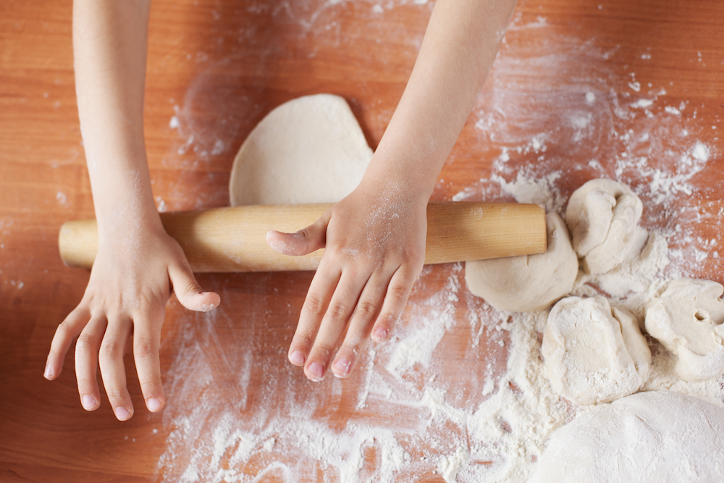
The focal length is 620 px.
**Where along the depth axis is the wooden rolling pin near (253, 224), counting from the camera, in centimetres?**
47.4 cm

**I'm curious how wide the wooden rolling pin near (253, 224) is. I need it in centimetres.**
4.4 cm

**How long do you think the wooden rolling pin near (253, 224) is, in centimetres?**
37.0 cm

